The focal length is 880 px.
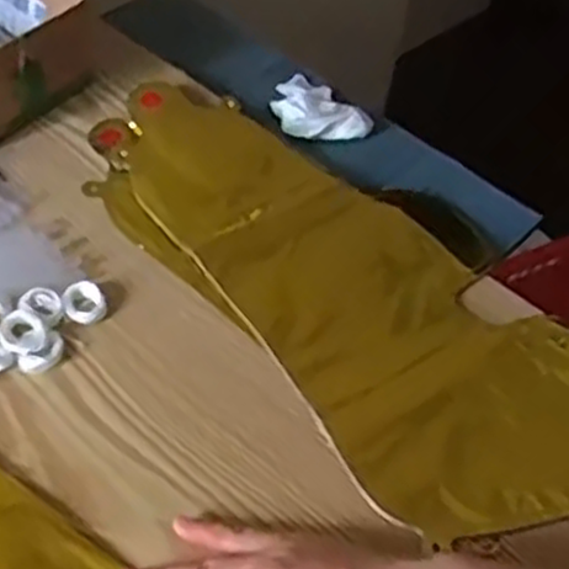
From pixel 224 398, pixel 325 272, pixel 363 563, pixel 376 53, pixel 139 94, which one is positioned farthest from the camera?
pixel 376 53

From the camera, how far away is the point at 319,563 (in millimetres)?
411

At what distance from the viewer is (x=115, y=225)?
595 millimetres

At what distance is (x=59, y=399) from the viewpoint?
1.646 ft

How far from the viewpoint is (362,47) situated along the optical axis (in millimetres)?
1761

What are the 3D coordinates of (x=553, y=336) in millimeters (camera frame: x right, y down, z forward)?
(171, 33, 561)

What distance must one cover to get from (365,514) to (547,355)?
16.5 centimetres

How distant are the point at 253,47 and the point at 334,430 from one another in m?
0.45

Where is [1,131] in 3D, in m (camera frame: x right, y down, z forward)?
(-0.196, -0.106, 0.617)

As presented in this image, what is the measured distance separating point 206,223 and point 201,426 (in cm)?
15.6

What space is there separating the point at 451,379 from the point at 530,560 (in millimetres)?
120

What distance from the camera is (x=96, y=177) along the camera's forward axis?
62.5 centimetres

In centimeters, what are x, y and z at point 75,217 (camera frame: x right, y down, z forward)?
(-14.0, -4.5, 59.4)

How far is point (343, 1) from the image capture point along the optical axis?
171.0 centimetres

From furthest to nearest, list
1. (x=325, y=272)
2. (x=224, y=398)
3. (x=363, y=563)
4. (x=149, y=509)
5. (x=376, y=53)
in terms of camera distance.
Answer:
1. (x=376, y=53)
2. (x=325, y=272)
3. (x=224, y=398)
4. (x=149, y=509)
5. (x=363, y=563)

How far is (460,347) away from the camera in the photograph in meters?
0.56

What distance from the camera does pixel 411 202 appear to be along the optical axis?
2.113ft

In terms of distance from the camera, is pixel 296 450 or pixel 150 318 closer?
pixel 296 450

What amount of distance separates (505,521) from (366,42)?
1.41 m

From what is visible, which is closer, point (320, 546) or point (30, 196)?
point (320, 546)

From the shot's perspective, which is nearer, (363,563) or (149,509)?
(363,563)

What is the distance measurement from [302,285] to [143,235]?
4.42 inches

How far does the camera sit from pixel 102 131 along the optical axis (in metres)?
0.66
